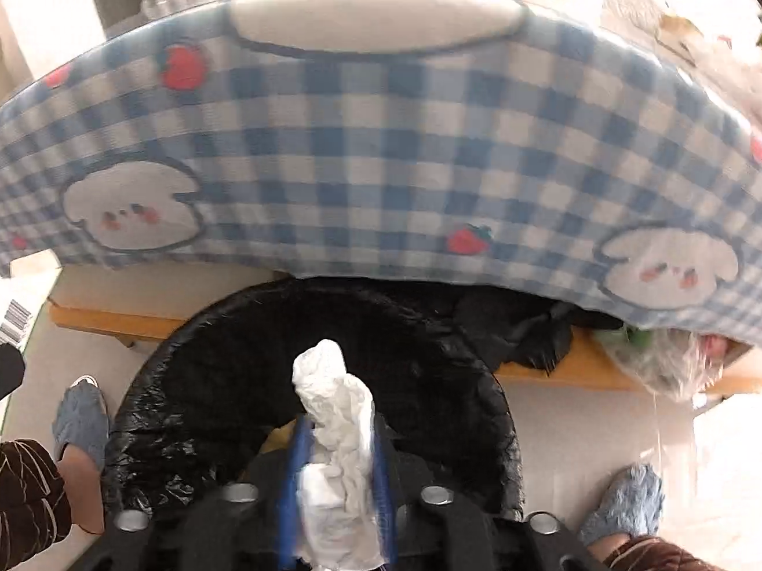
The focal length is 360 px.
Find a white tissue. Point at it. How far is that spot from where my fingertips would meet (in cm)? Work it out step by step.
Where the fingertips would meet: at (345, 437), depth: about 12.9 cm
White tissue: at (334, 485), depth: about 9.2 cm
Ahead = object depth - fingertip depth = 9.2 - 12.9 = -3.7 cm
Right of the fingertips: about -0.3 cm
Down from the fingertips: about 0.4 cm
Straight-line distance = sqrt(ahead^2 + right^2 + down^2) = sqrt((-3.7)^2 + (-0.3)^2 + 0.4^2) = 3.7 cm
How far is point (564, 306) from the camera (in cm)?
29.3
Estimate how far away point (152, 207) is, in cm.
17.6
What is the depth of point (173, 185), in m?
0.16
